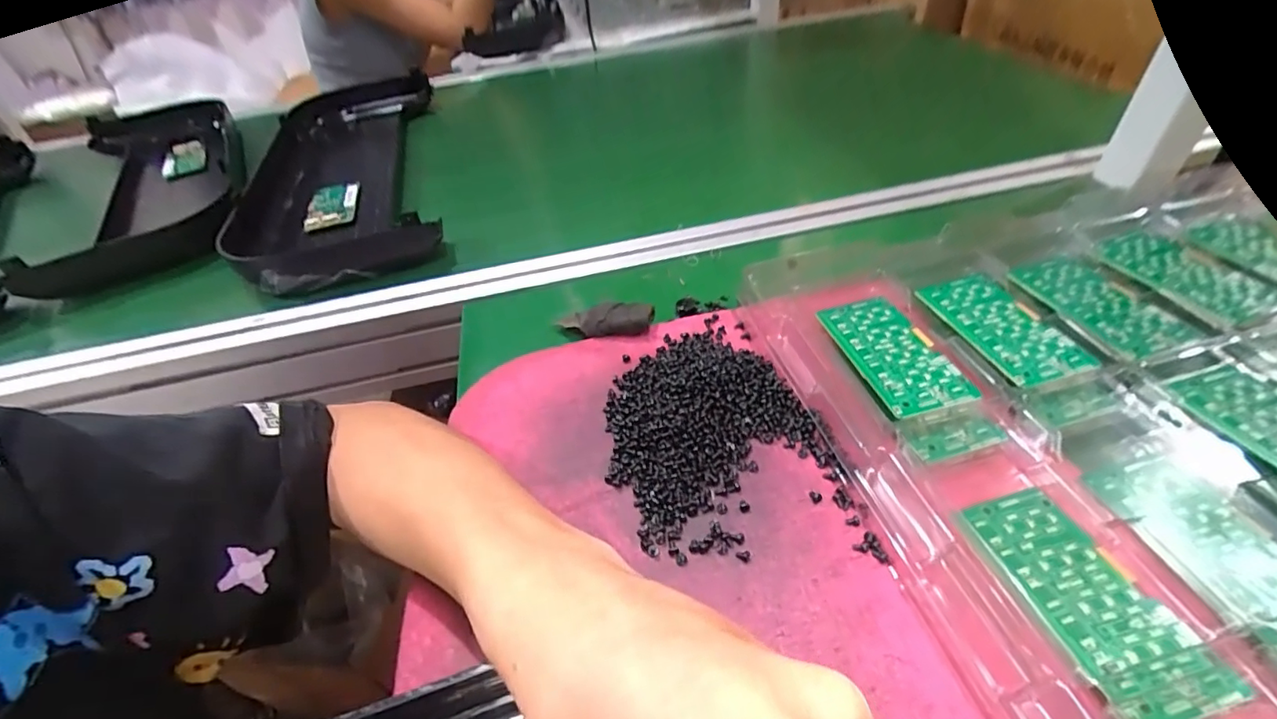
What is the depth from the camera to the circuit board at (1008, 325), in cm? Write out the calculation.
Opposite edges: (915, 292), (1100, 366)
Actual span across the line of sight ≈ 11.7 cm
Apparent span = √((1100 − 915)² + (366 − 292)²) = 199 px
Focal length ≈ 540 px
Depth = focal length × actual span ÷ apparent span = 540 × 11.7 ÷ 199 = 31.7 cm
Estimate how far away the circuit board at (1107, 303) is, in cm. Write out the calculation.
Opposite edges: (1008, 273), (1206, 337)
Actual span across the line of sight ≈ 12.5 cm
Apparent span = √((1206 − 1008)² + (337 − 273)²) = 208 px
Depth = focal length × actual span ÷ apparent span = 540 × 12.5 ÷ 208 = 32.5 cm
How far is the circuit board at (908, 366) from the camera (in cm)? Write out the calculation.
Opposite edges: (816, 313), (980, 397)
Actual span across the line of sight ≈ 10.6 cm
Apparent span = √((980 − 816)² + (397 − 313)²) = 184 px
Depth = focal length × actual span ÷ apparent span = 540 × 10.6 ÷ 184 = 31.1 cm
